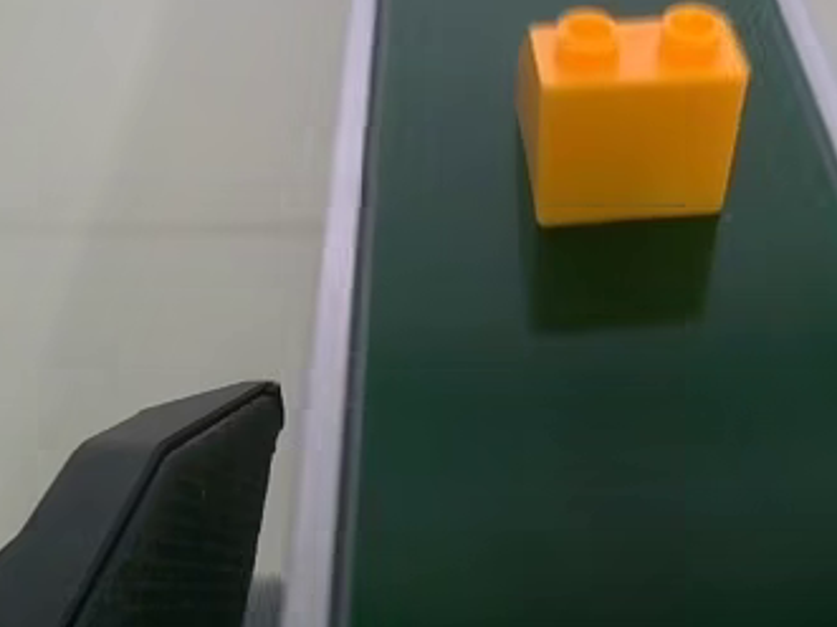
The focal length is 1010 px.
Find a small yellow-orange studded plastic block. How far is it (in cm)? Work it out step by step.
Location: (630, 109)
Edges: (627, 18), (642, 219)
Span in pixels = √((642 - 627)² + (219 - 18)²) = 202 px
Actual span ≈ 3.0 cm
Distance = focal length × actual span / span in pixels = 1010 × 3.0 / 202 = 15.0 cm
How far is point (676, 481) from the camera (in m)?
0.12
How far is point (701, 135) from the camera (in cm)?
14.7
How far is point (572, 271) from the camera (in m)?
0.15
